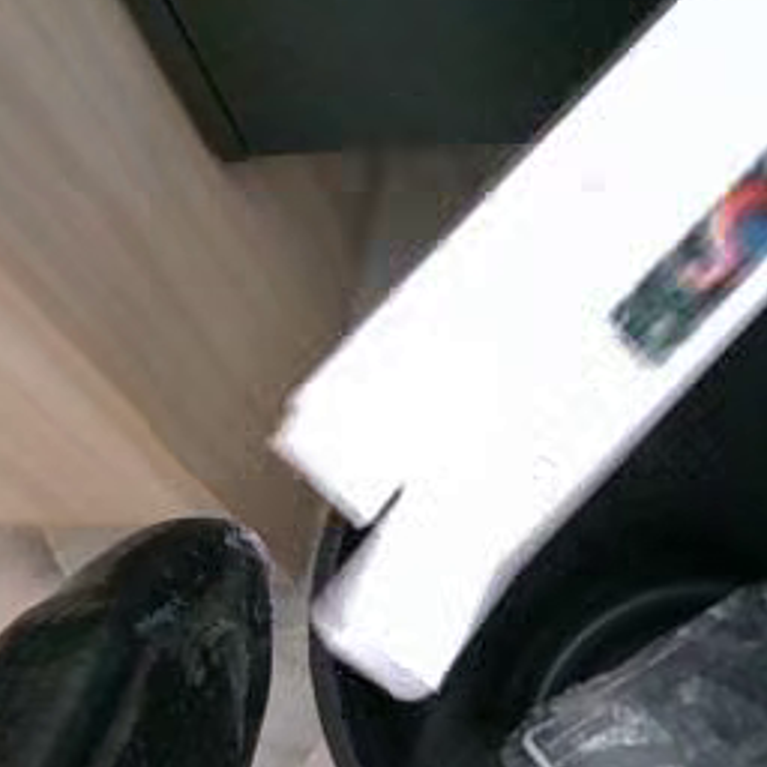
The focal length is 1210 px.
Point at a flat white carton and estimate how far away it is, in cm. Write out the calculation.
Position in the image: (624, 292)
Edge pixels: (495, 185), (701, 368)
Span in pixels = sqrt((701 - 495)^2 + (368 - 185)^2) = 276 px
Physical span ≈ 9.8 cm
Distance from the camera = focal length * physical span / span in pixels = 1210 * 9.8 / 276 = 43.0 cm
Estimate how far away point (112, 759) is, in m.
0.067
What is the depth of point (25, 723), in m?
0.066
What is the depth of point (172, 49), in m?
0.580
